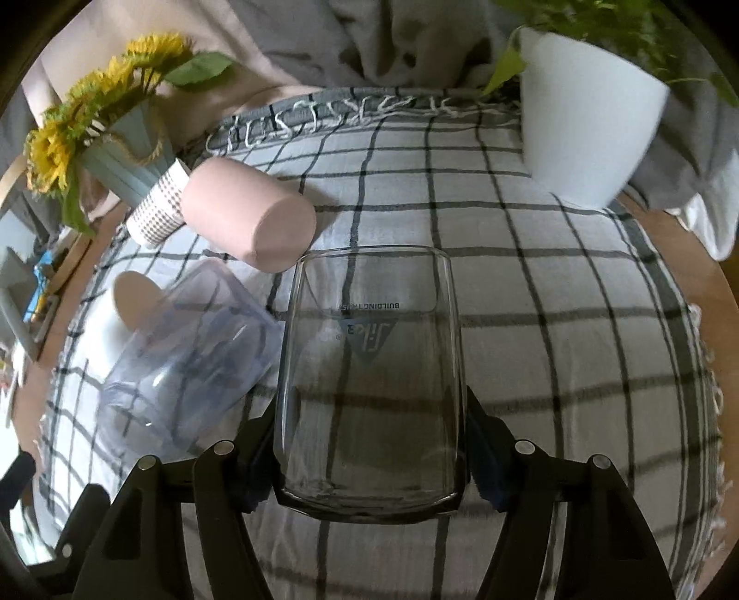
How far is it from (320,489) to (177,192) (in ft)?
0.996

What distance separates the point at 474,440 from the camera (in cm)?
8.0

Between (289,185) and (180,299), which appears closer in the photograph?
(180,299)

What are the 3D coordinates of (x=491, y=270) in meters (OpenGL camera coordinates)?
(0.079, 0.031, -0.175)

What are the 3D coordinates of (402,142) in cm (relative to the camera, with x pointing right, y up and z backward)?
(3.3, 19.9, -27.9)

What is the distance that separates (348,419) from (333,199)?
206 mm

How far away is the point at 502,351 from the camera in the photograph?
0.484 ft

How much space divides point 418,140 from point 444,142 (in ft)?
0.102

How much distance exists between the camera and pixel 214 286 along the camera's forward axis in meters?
0.114

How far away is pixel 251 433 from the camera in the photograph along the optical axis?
0.079 metres

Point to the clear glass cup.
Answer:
[370,369]

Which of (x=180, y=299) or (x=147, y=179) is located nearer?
(x=180, y=299)

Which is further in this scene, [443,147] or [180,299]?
[443,147]

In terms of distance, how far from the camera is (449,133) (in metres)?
0.281

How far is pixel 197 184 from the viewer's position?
172 millimetres

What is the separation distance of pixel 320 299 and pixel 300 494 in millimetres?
67

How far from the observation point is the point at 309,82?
31.9 cm

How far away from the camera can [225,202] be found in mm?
164
